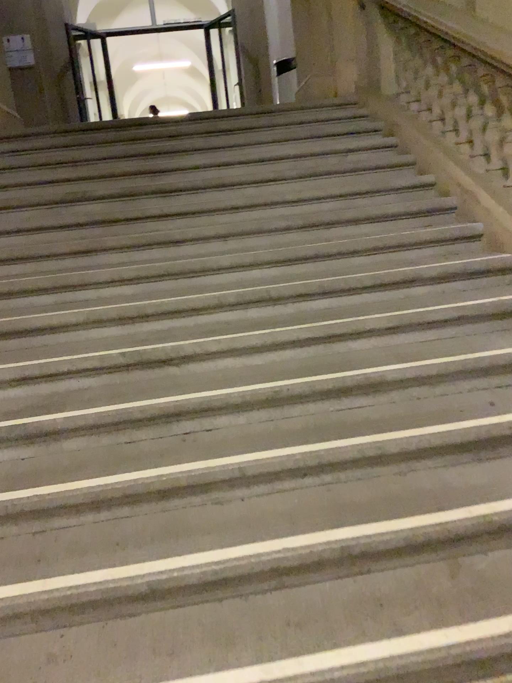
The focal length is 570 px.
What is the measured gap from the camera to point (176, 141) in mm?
4699

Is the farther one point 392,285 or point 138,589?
point 392,285

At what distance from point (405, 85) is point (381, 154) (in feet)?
2.59

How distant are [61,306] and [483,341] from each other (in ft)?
6.74

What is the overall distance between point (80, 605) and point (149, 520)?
0.36 m

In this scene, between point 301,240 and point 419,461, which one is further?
point 301,240

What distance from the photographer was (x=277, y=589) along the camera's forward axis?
1783mm

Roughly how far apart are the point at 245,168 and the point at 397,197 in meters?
1.18

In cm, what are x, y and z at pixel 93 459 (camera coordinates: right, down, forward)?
(-61, 47, 213)

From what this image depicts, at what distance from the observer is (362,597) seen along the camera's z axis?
172 cm

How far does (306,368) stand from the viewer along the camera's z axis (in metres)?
2.50

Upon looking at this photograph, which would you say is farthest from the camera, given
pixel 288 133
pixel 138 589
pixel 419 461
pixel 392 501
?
pixel 288 133

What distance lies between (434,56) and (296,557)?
3534mm

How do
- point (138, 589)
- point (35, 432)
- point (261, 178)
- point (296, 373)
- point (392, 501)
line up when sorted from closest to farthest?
point (138, 589)
point (392, 501)
point (35, 432)
point (296, 373)
point (261, 178)

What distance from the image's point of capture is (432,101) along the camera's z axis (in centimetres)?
399

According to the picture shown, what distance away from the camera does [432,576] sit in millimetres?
1771

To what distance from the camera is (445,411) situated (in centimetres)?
226

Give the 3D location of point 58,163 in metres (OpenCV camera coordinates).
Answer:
(-1.52, -1.32, 4.39)

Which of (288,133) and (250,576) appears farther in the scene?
(288,133)

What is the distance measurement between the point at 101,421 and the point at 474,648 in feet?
4.97

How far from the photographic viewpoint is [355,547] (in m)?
1.75

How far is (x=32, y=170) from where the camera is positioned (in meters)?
4.25

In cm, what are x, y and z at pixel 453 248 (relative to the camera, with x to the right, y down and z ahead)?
(111, -48, 317)
